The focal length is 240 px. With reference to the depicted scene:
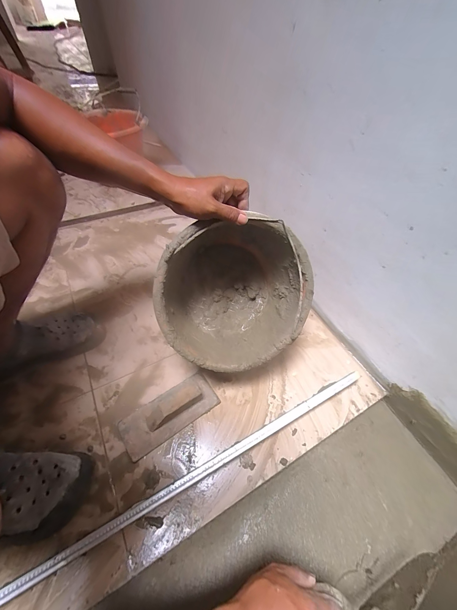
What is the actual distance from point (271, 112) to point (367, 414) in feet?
2.473

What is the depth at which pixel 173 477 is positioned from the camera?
417 millimetres

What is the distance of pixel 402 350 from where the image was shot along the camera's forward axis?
459mm

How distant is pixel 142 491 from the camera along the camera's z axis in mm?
406

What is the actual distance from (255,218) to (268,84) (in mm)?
436

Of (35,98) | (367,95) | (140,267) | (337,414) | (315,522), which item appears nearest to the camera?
(35,98)

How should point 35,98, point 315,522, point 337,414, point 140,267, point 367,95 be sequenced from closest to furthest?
point 35,98 < point 367,95 < point 315,522 < point 337,414 < point 140,267

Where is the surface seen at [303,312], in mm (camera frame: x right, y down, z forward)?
(136, 13, 440)

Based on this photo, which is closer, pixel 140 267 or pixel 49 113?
pixel 49 113

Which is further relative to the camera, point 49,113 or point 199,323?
point 199,323

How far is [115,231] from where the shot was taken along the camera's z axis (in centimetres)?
80.8

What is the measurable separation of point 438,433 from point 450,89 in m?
0.533

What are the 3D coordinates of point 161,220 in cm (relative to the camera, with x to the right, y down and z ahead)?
(-23.5, -29.3, 85.0)

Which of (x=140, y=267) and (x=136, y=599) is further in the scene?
(x=140, y=267)

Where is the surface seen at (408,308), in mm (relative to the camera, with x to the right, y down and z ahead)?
(310, 7, 421)

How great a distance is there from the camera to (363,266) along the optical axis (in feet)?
1.526

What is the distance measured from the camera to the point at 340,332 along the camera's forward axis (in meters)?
0.589

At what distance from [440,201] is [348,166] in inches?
6.17

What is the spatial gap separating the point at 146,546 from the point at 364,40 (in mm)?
761

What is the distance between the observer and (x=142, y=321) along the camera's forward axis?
2.002 ft

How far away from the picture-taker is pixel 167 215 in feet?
2.888

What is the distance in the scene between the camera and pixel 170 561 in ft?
1.260

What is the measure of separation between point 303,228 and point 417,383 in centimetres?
38.6
